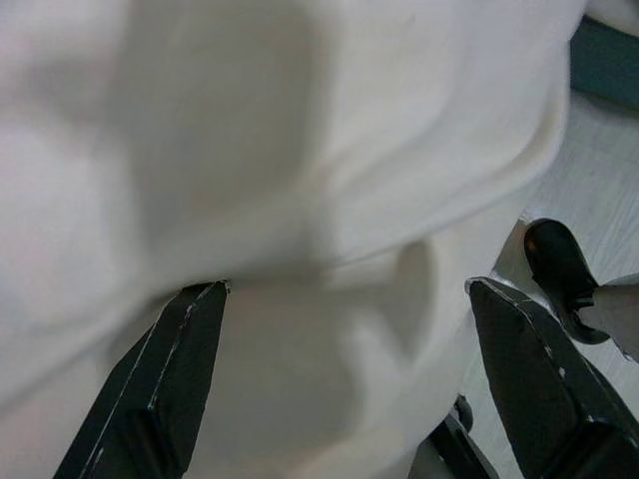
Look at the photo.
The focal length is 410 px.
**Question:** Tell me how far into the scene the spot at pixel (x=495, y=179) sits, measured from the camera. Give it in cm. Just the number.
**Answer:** 11.7

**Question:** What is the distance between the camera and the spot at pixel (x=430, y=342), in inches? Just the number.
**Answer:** 5.2

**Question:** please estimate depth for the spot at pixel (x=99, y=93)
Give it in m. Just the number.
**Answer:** 0.083

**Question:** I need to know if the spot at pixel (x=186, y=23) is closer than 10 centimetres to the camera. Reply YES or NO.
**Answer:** YES

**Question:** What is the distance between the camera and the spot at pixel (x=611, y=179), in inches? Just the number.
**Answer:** 22.3

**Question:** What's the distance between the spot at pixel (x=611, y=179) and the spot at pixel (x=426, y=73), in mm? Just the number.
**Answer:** 609

